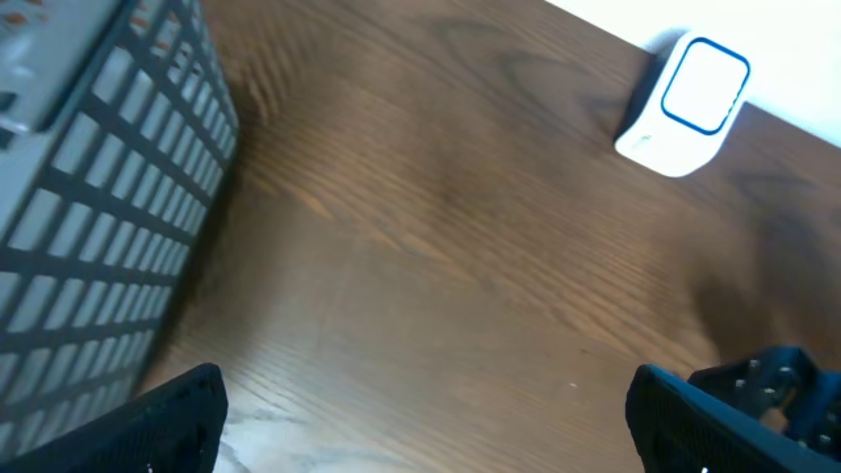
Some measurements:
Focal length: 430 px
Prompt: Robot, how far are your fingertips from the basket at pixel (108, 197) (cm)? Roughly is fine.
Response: 21 cm

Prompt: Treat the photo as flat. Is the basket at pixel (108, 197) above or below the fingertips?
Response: above

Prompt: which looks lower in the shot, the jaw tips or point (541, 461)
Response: point (541, 461)

